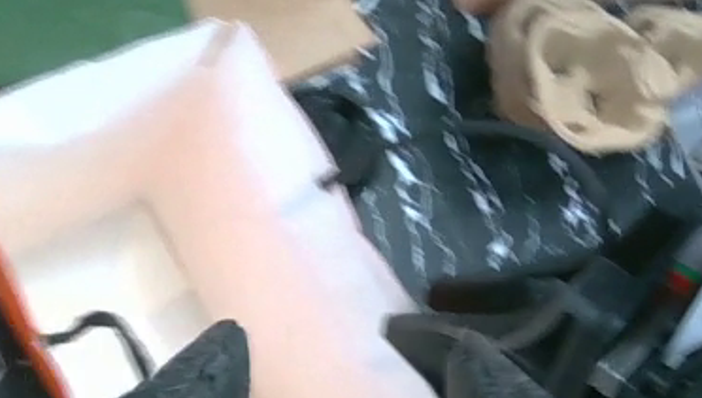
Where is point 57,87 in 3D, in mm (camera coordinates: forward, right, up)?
(301, -107, 40)

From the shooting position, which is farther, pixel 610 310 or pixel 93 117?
pixel 93 117

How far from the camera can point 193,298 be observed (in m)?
0.545

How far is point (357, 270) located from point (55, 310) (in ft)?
0.861

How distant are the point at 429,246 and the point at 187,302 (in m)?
0.193

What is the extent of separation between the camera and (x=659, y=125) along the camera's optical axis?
1.950 feet

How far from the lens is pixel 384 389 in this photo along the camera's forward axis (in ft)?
1.150

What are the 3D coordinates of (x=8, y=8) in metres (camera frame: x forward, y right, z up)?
(0.505, -0.209, 0.116)

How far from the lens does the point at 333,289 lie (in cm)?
35.1

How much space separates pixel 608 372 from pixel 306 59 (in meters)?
0.397

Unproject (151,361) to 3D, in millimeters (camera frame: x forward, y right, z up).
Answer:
(526, -129, -106)

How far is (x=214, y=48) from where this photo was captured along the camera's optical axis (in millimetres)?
332

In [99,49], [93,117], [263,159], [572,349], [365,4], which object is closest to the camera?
[572,349]

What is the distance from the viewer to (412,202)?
2.084ft

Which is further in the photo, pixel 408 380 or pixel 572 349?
pixel 408 380

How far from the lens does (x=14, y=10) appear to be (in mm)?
505

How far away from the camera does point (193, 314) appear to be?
21.53 inches

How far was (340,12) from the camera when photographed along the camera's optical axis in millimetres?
585

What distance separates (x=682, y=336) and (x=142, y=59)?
217mm

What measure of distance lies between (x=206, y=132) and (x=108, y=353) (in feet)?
0.664

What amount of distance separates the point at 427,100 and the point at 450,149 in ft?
0.143

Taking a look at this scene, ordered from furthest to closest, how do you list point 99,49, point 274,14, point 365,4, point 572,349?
point 365,4, point 274,14, point 99,49, point 572,349

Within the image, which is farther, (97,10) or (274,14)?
(274,14)
